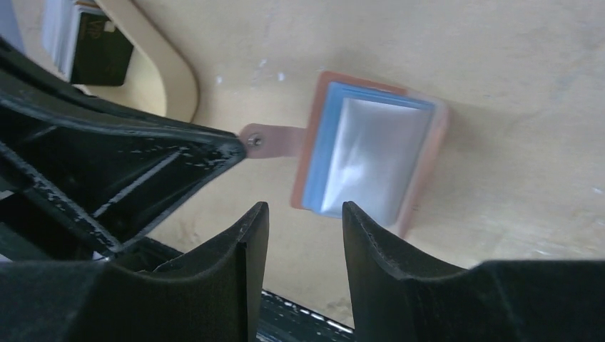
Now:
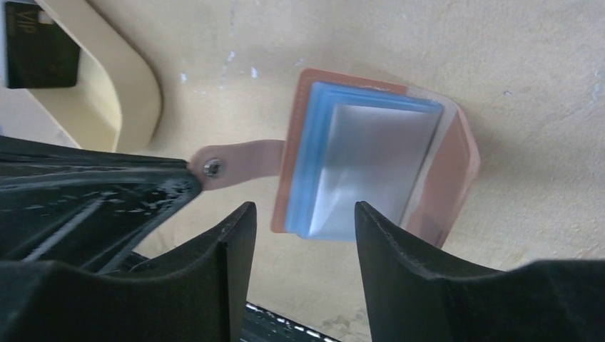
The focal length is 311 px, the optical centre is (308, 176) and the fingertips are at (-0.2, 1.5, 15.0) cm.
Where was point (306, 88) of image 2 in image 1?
[324, 86]
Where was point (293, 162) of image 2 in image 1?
[312, 145]
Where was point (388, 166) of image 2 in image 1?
[389, 153]
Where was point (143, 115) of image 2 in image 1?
[183, 109]
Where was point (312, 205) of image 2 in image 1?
[325, 184]
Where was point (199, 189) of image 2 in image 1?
[244, 155]
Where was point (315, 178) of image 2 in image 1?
[329, 160]
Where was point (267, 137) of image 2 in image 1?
[292, 125]
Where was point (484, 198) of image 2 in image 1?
[470, 185]
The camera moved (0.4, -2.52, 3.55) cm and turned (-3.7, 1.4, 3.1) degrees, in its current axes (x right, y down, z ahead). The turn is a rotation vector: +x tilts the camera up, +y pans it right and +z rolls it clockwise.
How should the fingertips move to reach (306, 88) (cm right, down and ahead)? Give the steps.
In image 1: (324, 86)
Lens distortion: small
Without the rotation = (324, 86) rotated by (3.7, -1.4, -3.1) degrees = (311, 63)
Parallax in y = 63 − 88 = -25 px
Pixels from centre = 63 − 176 = -113 px
Depth = (focal length × move down − pixels from centre × move ahead) ÷ parallax = (311 × (-2.52) − (-113) × 3.55) ÷ (-25) = (-783.72 − (-401.15)) ÷ (-25) = -382.57 ÷ (-25) = 15.3 cm
Right of the camera = (x − centre x) × depth ÷ focal length = (306 − 308) × 15.3 ÷ 311 = -0.1 cm
Down from the camera = (y − centre y) × depth ÷ focal length = (88 − 176) × 15.3 ÷ 311 = -4.3 cm
Offset = (right, down, depth) − fingertips = (-0.1, -4.3, 15.3) − (-0.2, 1.5, 15.0) = (0.1, -5.8, 0.3) cm
Between the fingers? no
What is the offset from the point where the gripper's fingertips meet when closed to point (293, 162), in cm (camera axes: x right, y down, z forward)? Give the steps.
In image 1: (312, 145)
Lens distortion: small
Without the rotation = (312, 145) rotated by (3.7, -1.4, -3.1) degrees = (302, 125)
Parallax in y = 125 − 162 = -37 px
Pixels from centre = 125 − 176 = -51 px
Depth = (focal length × move down − pixels from centre × move ahead) ÷ parallax = (311 × (-2.52) − (-51) × 3.55) ÷ (-37) = (-783.72 − (-181.05)) ÷ (-37) = -602.67 ÷ (-37) = 16.3 cm
Right of the camera = (x − centre x) × depth ÷ focal length = (293 − 308) × 16.3 ÷ 311 = -0.8 cm
Down from the camera = (y − centre y) × depth ÷ focal length = (162 − 176) × 16.3 ÷ 311 = -0.7 cm
Offset = (right, down, depth) − fingertips = (-0.8, -0.7, 16.3) − (-0.2, 1.5, 15.0) = (-0.6, -2.2, 1.3) cm
Between the fingers? no
